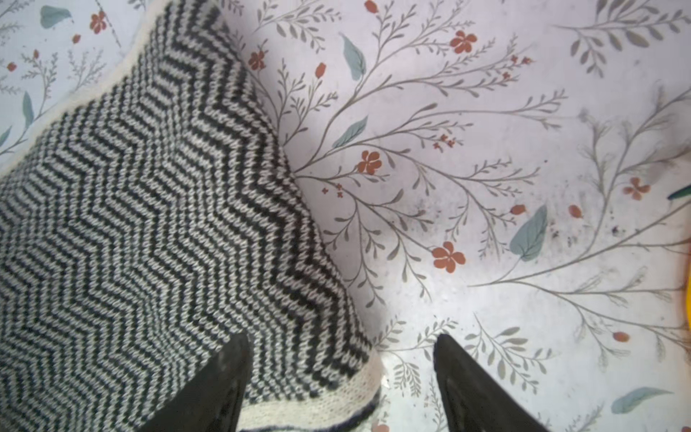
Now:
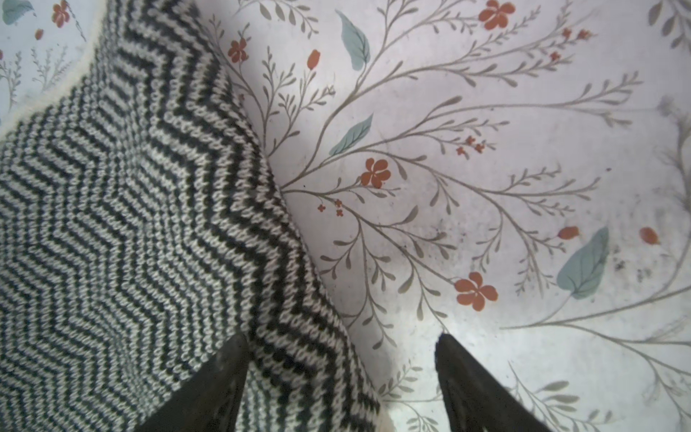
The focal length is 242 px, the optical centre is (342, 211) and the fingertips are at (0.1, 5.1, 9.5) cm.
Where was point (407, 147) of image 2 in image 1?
[395, 142]
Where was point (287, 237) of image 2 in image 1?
[300, 207]
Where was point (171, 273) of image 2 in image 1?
[201, 239]
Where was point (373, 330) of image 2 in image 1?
[366, 291]
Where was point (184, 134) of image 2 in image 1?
[221, 124]
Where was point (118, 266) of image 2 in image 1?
[152, 236]
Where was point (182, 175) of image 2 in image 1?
[218, 156]
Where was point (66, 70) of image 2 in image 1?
[101, 71]
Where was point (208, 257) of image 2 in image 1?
[238, 221]
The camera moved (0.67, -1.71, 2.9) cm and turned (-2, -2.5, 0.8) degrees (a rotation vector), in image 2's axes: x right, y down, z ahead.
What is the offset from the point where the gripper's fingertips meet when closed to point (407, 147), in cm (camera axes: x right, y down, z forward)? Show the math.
Same point in image 1: (395, 142)
Lens distortion: small, but non-square pixels can throw off triangulation
Estimated depth: about 12.7 cm
Right of the camera: about 3.4 cm
Down from the camera: about -3.1 cm
From the fingertips = (right, down, depth) - fingertips = (3.4, -3.1, 12.7) - (0.1, 5.1, 9.5) = (3.3, -8.2, 3.2) cm
Between the fingers? no
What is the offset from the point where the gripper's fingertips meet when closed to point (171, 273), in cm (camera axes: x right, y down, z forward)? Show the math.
Same point in image 1: (201, 239)
Lens distortion: small
Without the rotation = (201, 239) rotated by (2, 2.5, -0.8) degrees = (216, 232)
Shift in x = 216 - 171 = 45 px
Pixels from centre = 216 - 342 = -126 px
Depth = (focal length * move right - pixels from centre * move ahead) / shift = (242 * 0.67 - (-126) * 2.9) / 45 = (162.14 - (-365.4)) / 45 = 527.54 / 45 = 11.7 cm
Right of the camera: about -8.3 cm
Down from the camera: about 2.8 cm
From the fingertips = (right, down, depth) - fingertips = (-8.3, 2.8, 11.7) - (0.1, 5.1, 9.5) = (-8.4, -2.3, 2.2) cm
Between the fingers? no
